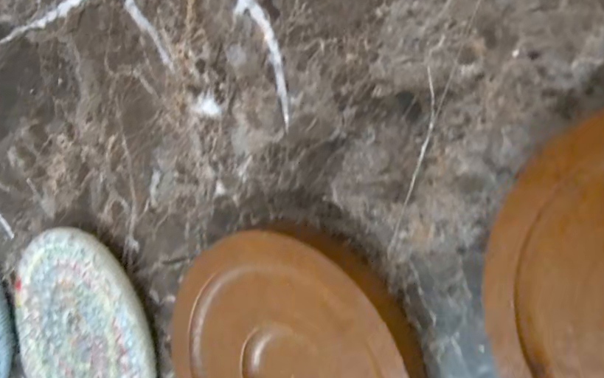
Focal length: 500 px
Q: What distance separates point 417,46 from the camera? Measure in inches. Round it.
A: Looks like 6 inches.
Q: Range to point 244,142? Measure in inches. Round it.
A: 8 inches, roughly.
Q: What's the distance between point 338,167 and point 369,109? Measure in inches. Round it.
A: Around 1 inch, point to point.
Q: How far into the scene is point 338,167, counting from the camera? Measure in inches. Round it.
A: I'd estimate 7 inches.
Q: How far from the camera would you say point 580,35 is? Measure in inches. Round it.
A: It's roughly 5 inches from the lens.
